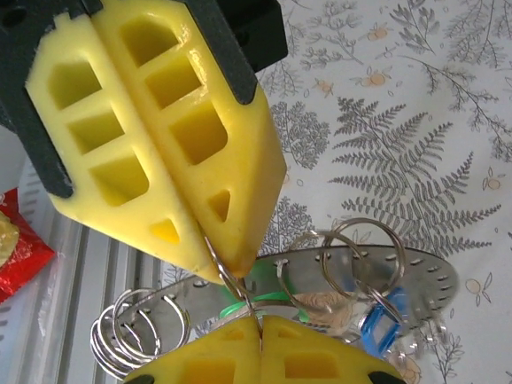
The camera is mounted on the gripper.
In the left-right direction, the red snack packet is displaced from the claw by 17.7 centimetres to the left.
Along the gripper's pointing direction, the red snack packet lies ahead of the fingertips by 16.1 centimetres.
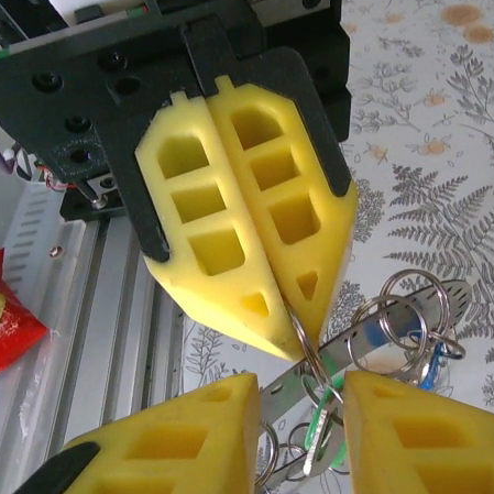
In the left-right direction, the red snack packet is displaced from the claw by 17.7 centimetres to the left.
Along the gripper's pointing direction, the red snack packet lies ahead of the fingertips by 15.1 centimetres.
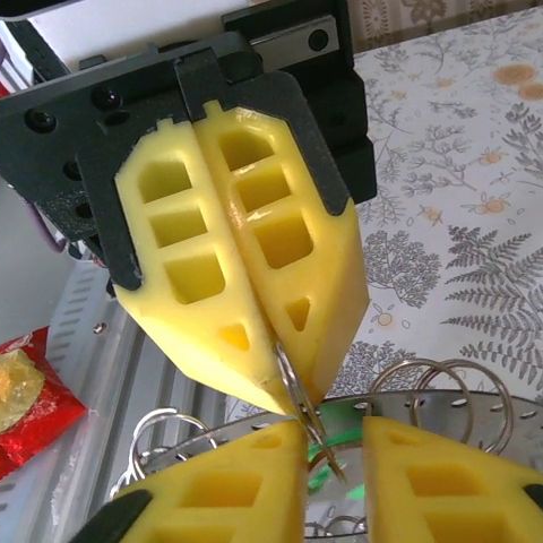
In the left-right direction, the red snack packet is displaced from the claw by 18.4 centimetres to the left.
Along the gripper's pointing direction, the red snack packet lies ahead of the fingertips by 13.3 centimetres.
